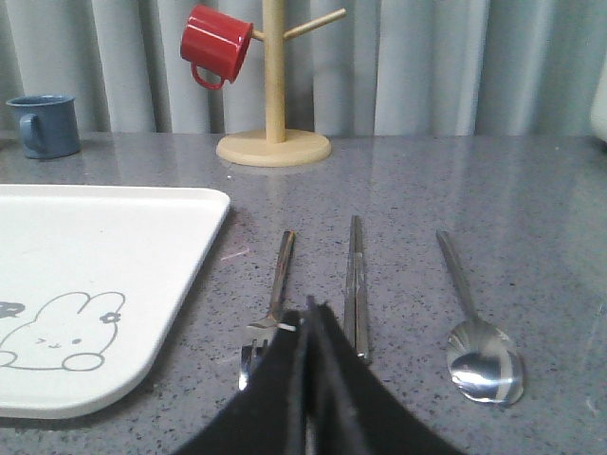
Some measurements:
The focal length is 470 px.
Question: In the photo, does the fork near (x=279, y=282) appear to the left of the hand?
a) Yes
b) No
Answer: a) Yes

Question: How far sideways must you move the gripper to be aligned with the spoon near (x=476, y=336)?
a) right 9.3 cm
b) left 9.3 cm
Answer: a) right 9.3 cm

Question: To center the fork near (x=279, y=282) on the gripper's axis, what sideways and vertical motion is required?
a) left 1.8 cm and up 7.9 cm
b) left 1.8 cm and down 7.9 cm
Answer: b) left 1.8 cm and down 7.9 cm

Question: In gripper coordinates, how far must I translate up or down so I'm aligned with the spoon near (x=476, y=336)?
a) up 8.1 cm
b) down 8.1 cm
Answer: b) down 8.1 cm

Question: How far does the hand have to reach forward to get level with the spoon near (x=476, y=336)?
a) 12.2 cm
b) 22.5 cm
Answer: a) 12.2 cm

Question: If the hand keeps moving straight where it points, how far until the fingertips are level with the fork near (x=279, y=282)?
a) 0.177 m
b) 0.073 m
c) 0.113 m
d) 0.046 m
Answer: a) 0.177 m

